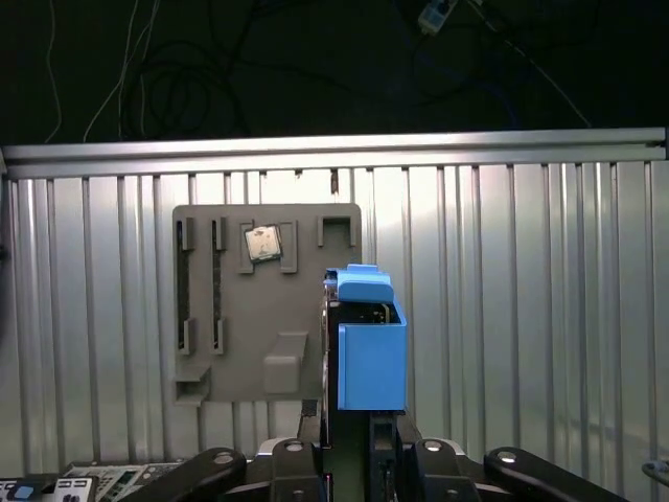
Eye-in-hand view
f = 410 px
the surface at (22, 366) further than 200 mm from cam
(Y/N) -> Y
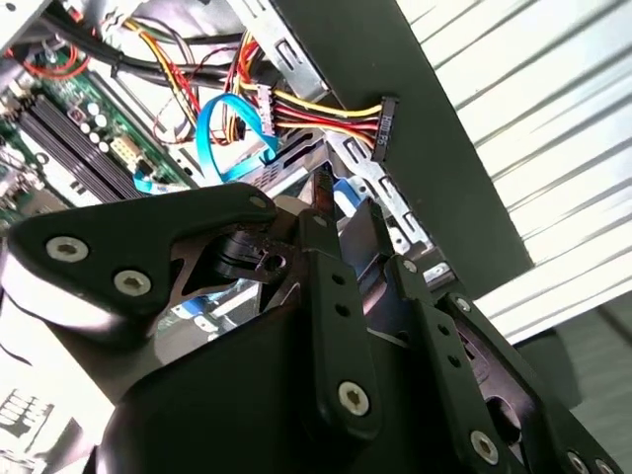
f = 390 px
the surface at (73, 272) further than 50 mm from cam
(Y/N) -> Y
